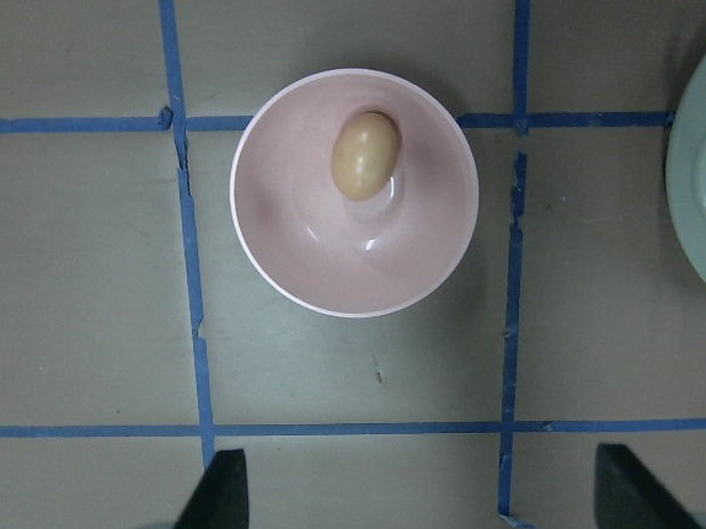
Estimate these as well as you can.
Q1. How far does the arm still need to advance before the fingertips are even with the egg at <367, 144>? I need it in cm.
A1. About 20.5 centimetres

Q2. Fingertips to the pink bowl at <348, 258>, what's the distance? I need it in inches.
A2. About 9.7 inches

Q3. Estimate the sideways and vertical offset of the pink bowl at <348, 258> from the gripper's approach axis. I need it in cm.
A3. 2.9 centimetres left, then 3.1 centimetres up

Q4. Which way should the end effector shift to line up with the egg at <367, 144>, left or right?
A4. Left

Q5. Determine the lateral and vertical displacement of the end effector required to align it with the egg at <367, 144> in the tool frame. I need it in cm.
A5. 1.6 centimetres left, then 10.7 centimetres up

